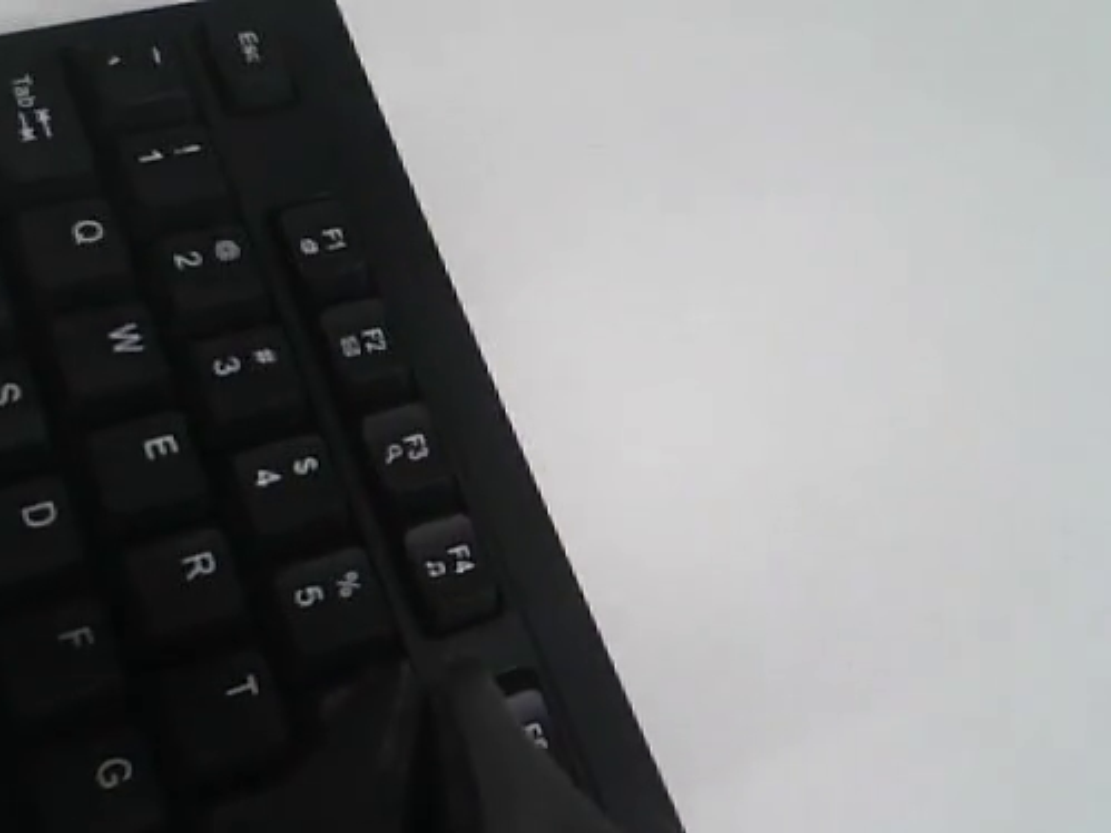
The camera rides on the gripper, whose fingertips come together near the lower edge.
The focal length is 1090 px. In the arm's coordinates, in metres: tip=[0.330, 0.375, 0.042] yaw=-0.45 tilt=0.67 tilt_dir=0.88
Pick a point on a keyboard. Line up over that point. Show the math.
Keyboard: at (105, 435)
Spot straight below the gripper: (367, 804)
Gap right in the image ≈ -0.040 m
Gap up in the image ≈ 0.051 m
Image right, in the arm's axes = (cos(yaw), sin(yaw)) = (cos(-0.45), sin(-0.45)) = (0.900, -0.435)
Image up, in the arm's axes = (-sin(yaw), cos(yaw)) = (0.435, 0.900)
Move = gap right × image right + gap up × image up = -0.040 × (0.900, -0.435) + 0.051 × (0.435, 0.900) = (-0.014, 0.063) m
New position = tip + move = (0.330, 0.375) + (-0.014, 0.063) = (0.316, 0.438) m
Distance to move = √((-0.014)² + 0.063²) = 0.065 m
Lined up before moving (within 0.02 m)? 0.065 ≥ 0.02, so no
